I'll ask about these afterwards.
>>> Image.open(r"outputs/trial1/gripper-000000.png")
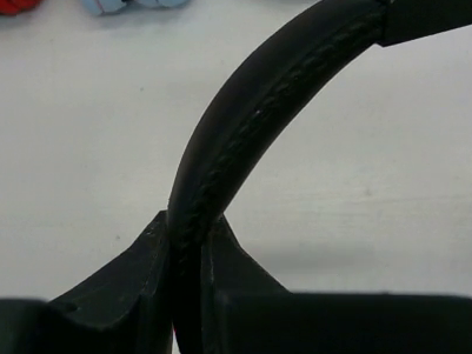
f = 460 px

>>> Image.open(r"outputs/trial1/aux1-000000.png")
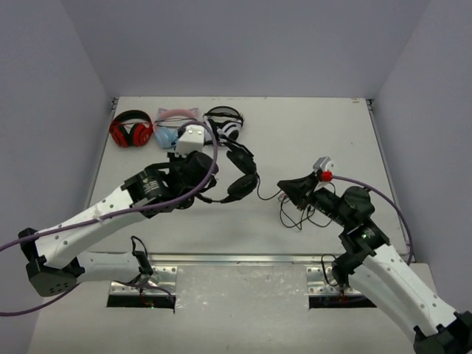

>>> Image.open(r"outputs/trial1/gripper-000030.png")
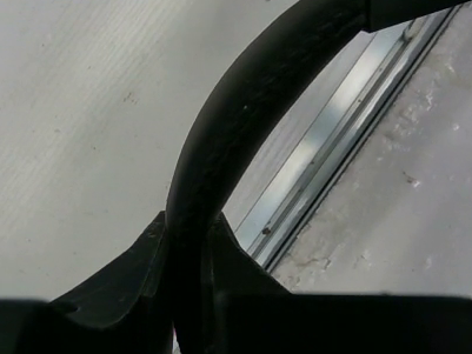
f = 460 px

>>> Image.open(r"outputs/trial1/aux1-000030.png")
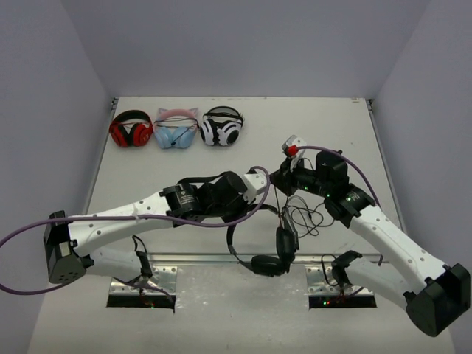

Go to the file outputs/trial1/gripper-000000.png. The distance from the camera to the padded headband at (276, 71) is 4 in.
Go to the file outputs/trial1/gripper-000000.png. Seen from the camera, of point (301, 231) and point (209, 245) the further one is point (301, 231).
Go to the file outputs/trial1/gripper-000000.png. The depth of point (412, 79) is 17 in.
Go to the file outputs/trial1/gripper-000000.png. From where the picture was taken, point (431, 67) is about 18 in away.
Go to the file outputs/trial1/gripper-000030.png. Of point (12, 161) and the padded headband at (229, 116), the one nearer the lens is the padded headband at (229, 116).
